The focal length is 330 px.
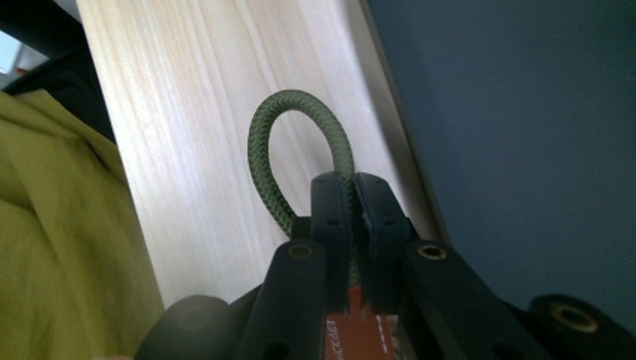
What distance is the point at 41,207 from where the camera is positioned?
0.199 metres

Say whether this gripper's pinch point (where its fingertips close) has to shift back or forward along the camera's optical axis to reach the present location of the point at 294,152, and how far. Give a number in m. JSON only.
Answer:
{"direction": "forward", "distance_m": 0.034}

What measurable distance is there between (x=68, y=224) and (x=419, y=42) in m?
0.221

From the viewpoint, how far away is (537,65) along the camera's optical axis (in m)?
0.129

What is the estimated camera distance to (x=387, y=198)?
3.49 inches

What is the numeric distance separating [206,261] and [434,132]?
0.117m

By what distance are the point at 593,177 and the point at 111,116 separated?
215mm

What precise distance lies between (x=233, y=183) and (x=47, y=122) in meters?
0.180

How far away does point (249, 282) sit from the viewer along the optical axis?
14.8 cm

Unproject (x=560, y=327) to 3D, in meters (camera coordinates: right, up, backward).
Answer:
(0.040, -0.024, -0.053)

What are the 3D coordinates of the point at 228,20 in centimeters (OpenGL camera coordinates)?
(-4.2, 7.5, -15.3)

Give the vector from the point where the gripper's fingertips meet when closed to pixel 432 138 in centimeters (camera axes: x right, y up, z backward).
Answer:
(3.9, 2.4, -2.3)

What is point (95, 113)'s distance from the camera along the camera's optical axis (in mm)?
246

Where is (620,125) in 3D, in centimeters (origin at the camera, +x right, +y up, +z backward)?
(11.6, 2.1, -12.4)

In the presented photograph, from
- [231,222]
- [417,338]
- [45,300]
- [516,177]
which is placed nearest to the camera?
[417,338]

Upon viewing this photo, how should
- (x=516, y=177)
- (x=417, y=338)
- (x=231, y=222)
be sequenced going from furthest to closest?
1. (x=231, y=222)
2. (x=516, y=177)
3. (x=417, y=338)

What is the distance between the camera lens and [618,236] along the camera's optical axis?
12.3 centimetres

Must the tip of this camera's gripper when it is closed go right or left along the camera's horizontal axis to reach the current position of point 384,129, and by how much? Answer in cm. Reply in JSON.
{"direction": "right", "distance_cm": 2.0}

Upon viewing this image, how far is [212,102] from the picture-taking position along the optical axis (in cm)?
15.3

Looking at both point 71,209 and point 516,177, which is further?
point 71,209

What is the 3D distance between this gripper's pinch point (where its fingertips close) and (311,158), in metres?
0.038

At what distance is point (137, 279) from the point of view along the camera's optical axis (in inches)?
8.10

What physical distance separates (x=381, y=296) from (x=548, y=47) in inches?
4.81

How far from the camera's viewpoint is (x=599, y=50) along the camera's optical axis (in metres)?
0.126

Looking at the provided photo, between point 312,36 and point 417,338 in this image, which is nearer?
point 417,338

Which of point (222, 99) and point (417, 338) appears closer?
point (417, 338)

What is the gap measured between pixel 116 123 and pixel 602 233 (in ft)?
0.715
